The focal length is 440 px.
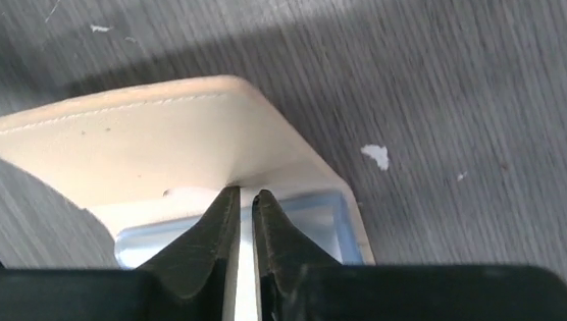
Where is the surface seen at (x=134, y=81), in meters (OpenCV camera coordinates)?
(-0.054, -0.029, 0.156)

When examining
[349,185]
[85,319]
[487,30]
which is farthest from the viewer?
[349,185]

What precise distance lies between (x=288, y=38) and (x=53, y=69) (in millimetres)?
92

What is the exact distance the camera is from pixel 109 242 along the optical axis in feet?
0.624

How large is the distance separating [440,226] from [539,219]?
3.0cm

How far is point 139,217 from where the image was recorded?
0.554ft

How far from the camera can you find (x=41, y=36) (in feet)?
0.512

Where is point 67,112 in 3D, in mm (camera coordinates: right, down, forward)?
(-66, -15, 130)

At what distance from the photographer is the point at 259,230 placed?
0.115 meters

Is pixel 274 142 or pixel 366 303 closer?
pixel 366 303

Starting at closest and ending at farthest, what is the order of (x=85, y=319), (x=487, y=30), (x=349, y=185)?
(x=85, y=319), (x=487, y=30), (x=349, y=185)

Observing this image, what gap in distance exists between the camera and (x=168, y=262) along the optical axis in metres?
0.082

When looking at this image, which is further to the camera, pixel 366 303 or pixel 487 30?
pixel 487 30

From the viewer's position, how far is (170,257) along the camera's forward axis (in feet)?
0.282

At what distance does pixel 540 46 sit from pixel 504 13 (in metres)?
0.014

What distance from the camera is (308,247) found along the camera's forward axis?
0.093 m

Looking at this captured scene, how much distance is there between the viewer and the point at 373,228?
161mm

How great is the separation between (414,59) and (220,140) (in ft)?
0.210

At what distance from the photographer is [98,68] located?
0.157 meters

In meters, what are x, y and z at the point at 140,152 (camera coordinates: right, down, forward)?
(-0.047, -0.003, 0.142)

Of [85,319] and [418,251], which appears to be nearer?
[85,319]

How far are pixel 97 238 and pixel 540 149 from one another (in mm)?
173

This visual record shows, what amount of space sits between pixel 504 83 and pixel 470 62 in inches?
0.45
